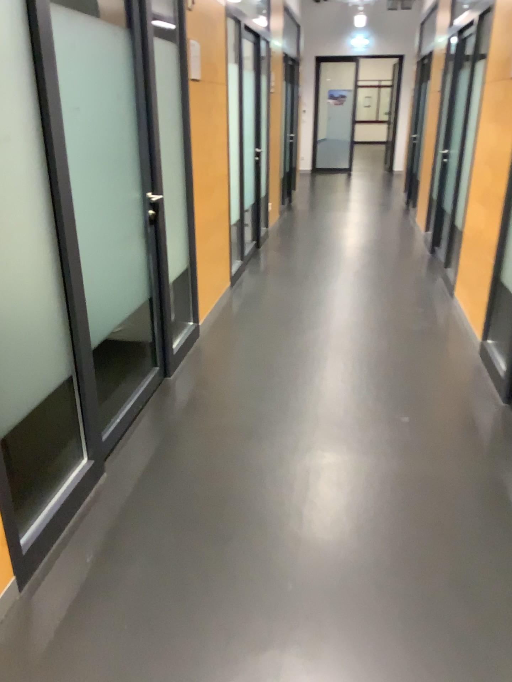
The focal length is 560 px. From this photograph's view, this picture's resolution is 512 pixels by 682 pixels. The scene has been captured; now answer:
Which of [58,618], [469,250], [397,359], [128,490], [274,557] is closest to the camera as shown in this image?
[58,618]

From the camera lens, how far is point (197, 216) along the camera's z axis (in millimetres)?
3514

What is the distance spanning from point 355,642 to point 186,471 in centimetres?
101

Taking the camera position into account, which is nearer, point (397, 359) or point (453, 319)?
point (397, 359)

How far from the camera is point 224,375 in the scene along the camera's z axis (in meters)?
3.20

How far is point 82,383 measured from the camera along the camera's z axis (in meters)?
2.16

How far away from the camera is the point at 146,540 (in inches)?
78.5

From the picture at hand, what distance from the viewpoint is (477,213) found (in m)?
3.84

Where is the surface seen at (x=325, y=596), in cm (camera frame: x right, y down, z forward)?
(22, 83, 177)

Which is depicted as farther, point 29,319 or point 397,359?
point 397,359

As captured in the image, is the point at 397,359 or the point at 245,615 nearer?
the point at 245,615

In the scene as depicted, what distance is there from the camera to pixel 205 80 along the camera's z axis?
3318 millimetres

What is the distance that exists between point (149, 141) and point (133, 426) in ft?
4.44

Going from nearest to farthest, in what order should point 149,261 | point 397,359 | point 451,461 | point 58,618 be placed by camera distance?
1. point 58,618
2. point 451,461
3. point 149,261
4. point 397,359

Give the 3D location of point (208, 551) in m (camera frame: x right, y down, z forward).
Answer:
(-0.16, 0.76, 1.95)

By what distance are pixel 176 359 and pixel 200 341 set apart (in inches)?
13.7

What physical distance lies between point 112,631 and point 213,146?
2.80 meters

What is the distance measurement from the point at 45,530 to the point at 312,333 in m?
2.30

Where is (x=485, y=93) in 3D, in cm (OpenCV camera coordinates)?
(148, -155, 362)

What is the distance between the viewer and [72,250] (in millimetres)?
1942

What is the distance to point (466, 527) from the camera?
206 cm

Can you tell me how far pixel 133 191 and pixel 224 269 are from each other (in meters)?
1.55

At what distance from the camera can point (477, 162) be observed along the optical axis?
381 centimetres
